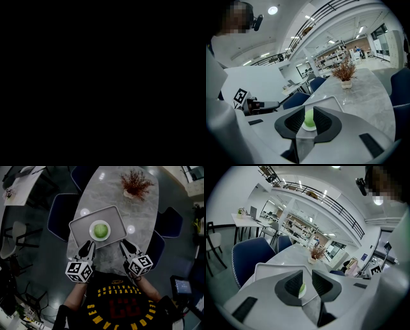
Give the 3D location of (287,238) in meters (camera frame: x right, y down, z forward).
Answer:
(-0.333, -0.147, 0.775)

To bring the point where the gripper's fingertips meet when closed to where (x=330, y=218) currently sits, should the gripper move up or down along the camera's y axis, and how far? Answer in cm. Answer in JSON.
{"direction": "up", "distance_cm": 157.7}

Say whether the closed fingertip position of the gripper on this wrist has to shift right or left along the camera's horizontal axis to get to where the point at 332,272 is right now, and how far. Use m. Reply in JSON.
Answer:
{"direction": "right", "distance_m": 0.505}

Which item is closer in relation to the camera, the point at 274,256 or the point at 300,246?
the point at 274,256

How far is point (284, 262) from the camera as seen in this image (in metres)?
0.373

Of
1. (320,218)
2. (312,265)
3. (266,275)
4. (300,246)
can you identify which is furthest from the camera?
(320,218)

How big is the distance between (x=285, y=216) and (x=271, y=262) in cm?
292.1

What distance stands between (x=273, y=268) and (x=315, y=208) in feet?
9.659

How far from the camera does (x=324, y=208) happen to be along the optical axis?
2082mm

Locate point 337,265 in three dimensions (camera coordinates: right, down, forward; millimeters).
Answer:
(2514, 1480, 3512)

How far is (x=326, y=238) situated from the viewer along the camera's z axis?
5544 mm

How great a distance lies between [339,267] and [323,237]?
3605mm

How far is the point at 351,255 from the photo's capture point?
9.916 ft

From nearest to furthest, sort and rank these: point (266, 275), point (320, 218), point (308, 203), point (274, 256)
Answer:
point (266, 275), point (274, 256), point (308, 203), point (320, 218)

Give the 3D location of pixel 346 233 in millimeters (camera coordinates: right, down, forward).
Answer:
(2407, -824, 2417)

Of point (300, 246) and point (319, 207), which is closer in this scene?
point (300, 246)

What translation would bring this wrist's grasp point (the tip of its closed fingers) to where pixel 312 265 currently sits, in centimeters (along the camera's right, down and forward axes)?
(5.5, 17.7, 47.0)

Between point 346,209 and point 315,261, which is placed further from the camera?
point 346,209

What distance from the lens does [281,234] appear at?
3.121 meters

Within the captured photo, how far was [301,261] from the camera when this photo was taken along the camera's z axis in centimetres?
53.1

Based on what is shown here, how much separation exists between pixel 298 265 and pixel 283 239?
1.464ft

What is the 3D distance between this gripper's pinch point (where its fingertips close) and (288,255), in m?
0.435

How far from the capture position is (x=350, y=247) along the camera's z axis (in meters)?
3.527

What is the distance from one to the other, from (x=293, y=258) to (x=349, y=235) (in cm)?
344.8

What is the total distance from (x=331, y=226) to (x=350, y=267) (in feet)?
10.664

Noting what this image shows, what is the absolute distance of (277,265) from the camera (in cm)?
28.6

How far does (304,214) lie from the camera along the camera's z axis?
232.9 centimetres
